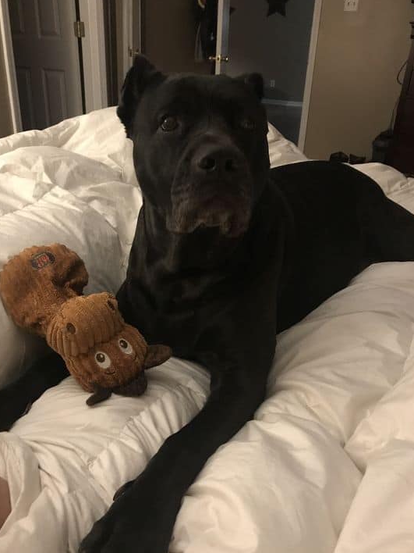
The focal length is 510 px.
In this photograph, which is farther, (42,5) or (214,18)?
(214,18)

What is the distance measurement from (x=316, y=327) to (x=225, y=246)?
28cm

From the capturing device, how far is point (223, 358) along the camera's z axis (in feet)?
3.49

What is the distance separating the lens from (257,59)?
319 inches

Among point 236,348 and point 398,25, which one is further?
point 398,25

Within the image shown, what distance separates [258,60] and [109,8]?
192 inches

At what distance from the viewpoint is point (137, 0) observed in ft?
12.7

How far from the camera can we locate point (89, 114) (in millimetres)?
2107

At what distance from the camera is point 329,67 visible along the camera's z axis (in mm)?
4050

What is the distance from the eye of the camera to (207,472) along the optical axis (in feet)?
2.50

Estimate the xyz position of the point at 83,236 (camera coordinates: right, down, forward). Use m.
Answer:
(-0.31, -0.10, 1.27)

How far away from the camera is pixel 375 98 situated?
4016 millimetres

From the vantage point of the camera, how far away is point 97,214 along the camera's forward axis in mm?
1407

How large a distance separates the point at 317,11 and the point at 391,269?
3.20 meters

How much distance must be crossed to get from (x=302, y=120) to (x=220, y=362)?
3642 mm

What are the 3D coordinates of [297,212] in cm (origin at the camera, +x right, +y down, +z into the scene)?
(25, -18, 143)

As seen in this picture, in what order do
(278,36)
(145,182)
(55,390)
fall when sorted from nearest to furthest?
(55,390) < (145,182) < (278,36)

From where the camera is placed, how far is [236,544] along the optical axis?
61cm

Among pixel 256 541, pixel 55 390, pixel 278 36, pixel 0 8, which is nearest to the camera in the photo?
pixel 256 541

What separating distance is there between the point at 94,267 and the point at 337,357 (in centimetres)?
63

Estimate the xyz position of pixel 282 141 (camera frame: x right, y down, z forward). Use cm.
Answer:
(34, -61, 232)

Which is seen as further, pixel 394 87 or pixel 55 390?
pixel 394 87

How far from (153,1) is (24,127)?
1.49 meters
